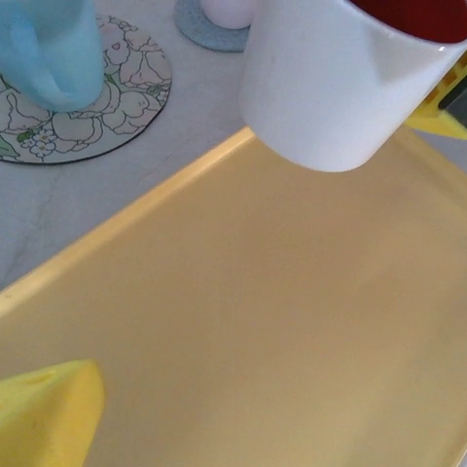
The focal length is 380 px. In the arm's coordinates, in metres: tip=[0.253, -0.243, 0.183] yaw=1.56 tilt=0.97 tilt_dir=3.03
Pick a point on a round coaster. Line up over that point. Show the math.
Round coaster: at (27, 133)
Going straight down, the gripper lands at: (253, 418)
Error right in the image ≈ -0.186 m
Error up in the image ≈ 0.200 m
Image right, in the arm's axes = (cos(yaw), sin(yaw)) = (cos(1.56), sin(1.56)) = (0.011, 1.000)
Image up, in the arm's axes = (-sin(yaw), cos(yaw)) = (-1.000, 0.011)
Move = error right · image right + error up · image up = -0.186 · (0.011, 1.000) + 0.200 · (-1.000, 0.011) = (-0.202, -0.184) m
New position = tip + move = (0.253, -0.243) + (-0.202, -0.184) = (0.051, -0.427) m
Distance to move = √((-0.202)² + (-0.184)²) = 0.273 m
Lined up before the move (within 0.02 m)? 0.273 ≥ 0.02, so no
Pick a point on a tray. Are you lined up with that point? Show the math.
Tray: at (275, 313)
Going straight down, the gripper lands at: (253, 418)
Error right in the image ≈ 0.012 m
Error up in the image ≈ 0.066 m
Image right, in the arm's axes = (cos(yaw), sin(yaw)) = (cos(1.56), sin(1.56)) = (0.011, 1.000)
Image up, in the arm's axes = (-sin(yaw), cos(yaw)) = (-1.000, 0.011)
Move = error right · image right + error up · image up = 0.012 · (0.011, 1.000) + 0.066 · (-1.000, 0.011) = (-0.066, 0.013) m
New position = tip + move = (0.253, -0.243) + (-0.066, 0.013) = (0.187, -0.230) m
Distance to move = √((-0.066)² + 0.013²) = 0.067 m
Lined up (within 0.02 m)? 0.067 ≥ 0.02, so no
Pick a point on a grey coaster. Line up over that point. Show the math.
Grey coaster: at (194, 24)
Going straight down, the gripper lands at: (253, 418)
Error right in the image ≈ -0.075 m
Error up in the image ≈ 0.350 m
Image right, in the arm's axes = (cos(yaw), sin(yaw)) = (cos(1.56), sin(1.56)) = (0.011, 1.000)
Image up, in the arm's axes = (-sin(yaw), cos(yaw)) = (-1.000, 0.011)
Move = error right · image right + error up · image up = -0.075 · (0.011, 1.000) + 0.350 · (-1.000, 0.011) = (-0.351, -0.071) m
New position = tip + move = (0.253, -0.243) + (-0.351, -0.071) = (-0.098, -0.314) m
Distance to move = √((-0.351)² + (-0.071)²) = 0.358 m
Lined up before the move (within 0.02 m)? 0.358 ≥ 0.02, so no
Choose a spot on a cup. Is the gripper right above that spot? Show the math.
Cup: at (339, 70)
Going straight down, the gripper lands at: (253, 418)
Error right in the image ≈ 0.016 m
Error up in the image ≈ 0.105 m
Image right, in the arm's axes = (cos(yaw), sin(yaw)) = (cos(1.56), sin(1.56)) = (0.011, 1.000)
Image up, in the arm's axes = (-sin(yaw), cos(yaw)) = (-1.000, 0.011)
Move = error right · image right + error up · image up = 0.016 · (0.011, 1.000) + 0.105 · (-1.000, 0.011) = (-0.105, 0.017) m
New position = tip + move = (0.253, -0.243) + (-0.105, 0.017) = (0.148, -0.226) m
Distance to move = √((-0.105)² + 0.017²) = 0.106 m
Lined up (within 0.02 m)? 0.106 ≥ 0.02, so no
